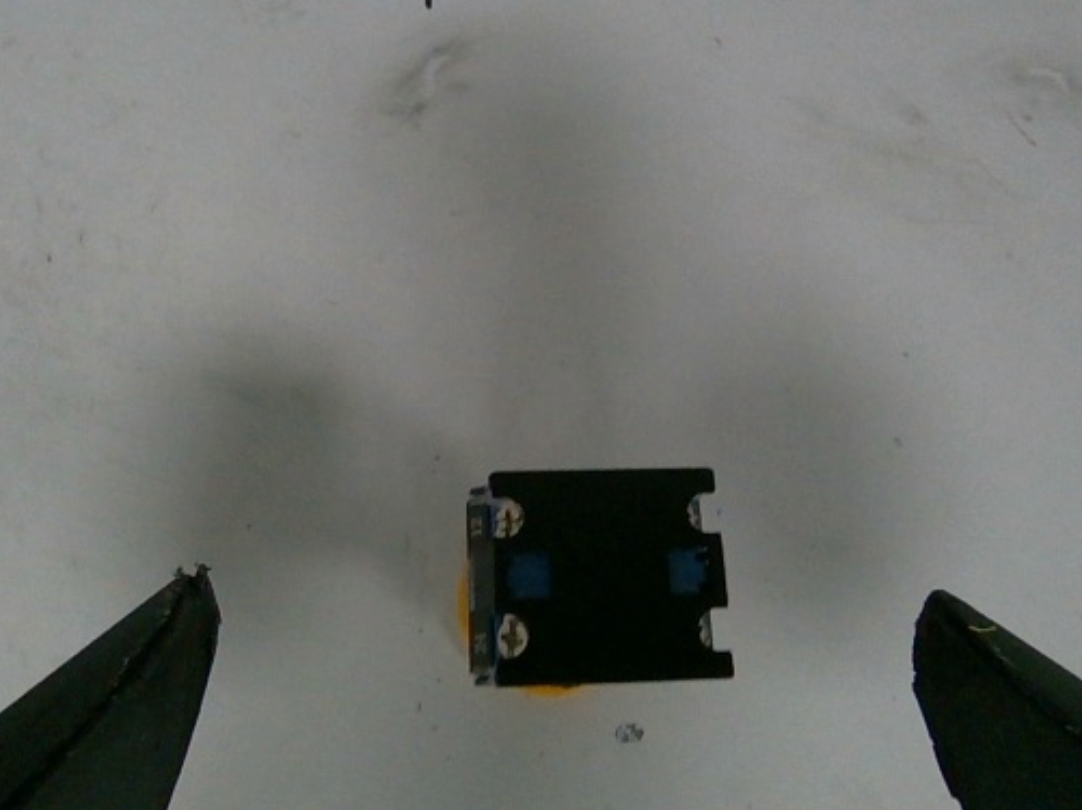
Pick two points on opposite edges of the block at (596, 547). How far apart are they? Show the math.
Real size ≈ 2.9 cm
Opposite edges: (595, 469), (600, 683)
Size in the image = √((600 − 595)² + (683 − 469)²) = 214 px
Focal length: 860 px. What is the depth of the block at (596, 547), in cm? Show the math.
Depth = focal length × real size ÷ size in the image = 860 × 2.9 ÷ 214 = 11.7 cm
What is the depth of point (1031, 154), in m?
0.231
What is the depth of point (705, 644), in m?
0.116
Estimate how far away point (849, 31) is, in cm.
24.0
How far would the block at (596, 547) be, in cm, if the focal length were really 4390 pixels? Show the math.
Depth = focal length × real size ÷ size in the image = 4390 × 2.9 ÷ 214 = 59.5 cm
